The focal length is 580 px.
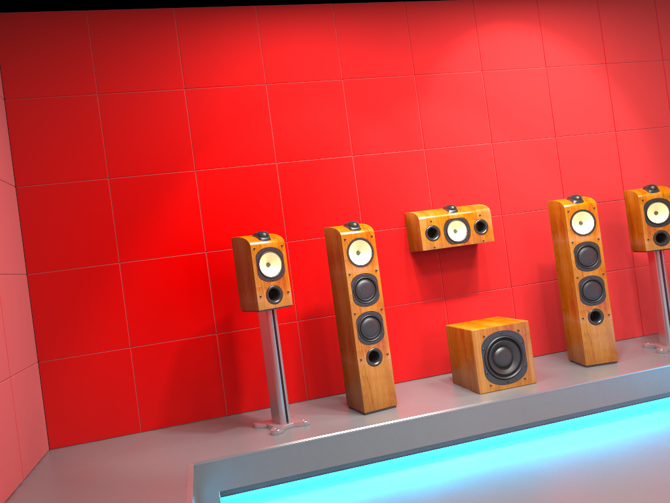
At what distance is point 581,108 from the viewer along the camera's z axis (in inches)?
164

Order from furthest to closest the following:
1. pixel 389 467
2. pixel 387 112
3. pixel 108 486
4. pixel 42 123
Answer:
pixel 387 112, pixel 42 123, pixel 389 467, pixel 108 486

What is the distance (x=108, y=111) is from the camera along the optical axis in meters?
3.42

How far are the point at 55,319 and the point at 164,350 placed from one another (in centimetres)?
63

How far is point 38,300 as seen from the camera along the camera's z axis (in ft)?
10.8

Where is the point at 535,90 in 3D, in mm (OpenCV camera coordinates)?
(1414, -1132, 4090)

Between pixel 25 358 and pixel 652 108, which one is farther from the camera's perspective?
pixel 652 108

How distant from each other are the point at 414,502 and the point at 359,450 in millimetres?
411

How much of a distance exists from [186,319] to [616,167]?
10.5 ft

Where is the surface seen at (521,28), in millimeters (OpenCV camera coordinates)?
(1314, -1567, 4082)

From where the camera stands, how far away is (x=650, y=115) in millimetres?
4304

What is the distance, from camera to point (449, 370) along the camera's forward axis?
12.6 feet

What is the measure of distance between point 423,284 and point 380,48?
159 centimetres

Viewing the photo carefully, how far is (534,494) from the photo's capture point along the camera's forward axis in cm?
248

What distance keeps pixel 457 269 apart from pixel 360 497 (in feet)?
5.68

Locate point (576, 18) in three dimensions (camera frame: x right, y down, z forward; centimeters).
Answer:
(175, -168, 419)

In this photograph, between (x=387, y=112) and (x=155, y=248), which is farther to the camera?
(x=387, y=112)

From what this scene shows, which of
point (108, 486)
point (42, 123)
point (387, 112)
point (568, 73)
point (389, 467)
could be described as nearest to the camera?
point (108, 486)

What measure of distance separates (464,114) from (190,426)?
267 centimetres

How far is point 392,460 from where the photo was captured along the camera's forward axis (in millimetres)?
3105

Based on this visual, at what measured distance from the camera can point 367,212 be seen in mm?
3767

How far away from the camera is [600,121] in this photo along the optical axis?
420 centimetres

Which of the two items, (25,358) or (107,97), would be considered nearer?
(25,358)
